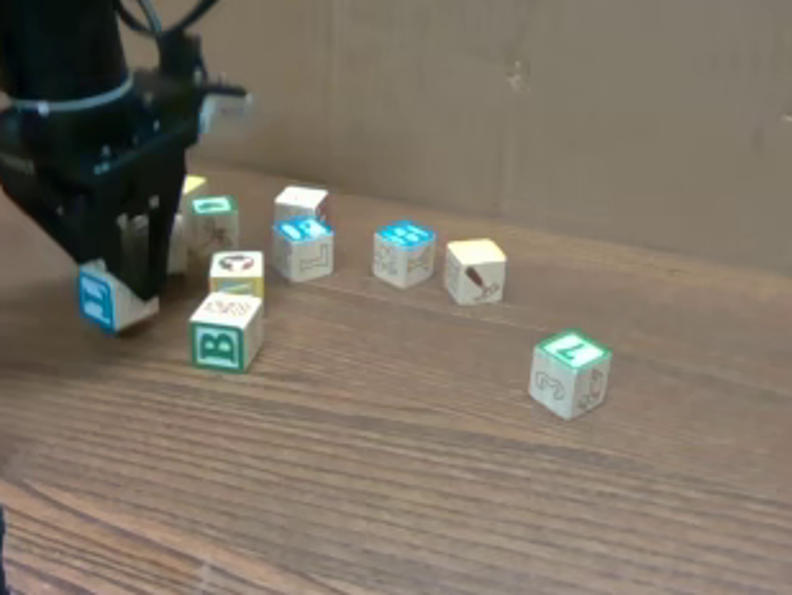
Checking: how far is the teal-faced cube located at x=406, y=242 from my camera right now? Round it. 53 centimeters
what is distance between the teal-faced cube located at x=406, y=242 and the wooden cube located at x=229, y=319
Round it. 14 centimeters
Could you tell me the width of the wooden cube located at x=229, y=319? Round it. 4 centimeters
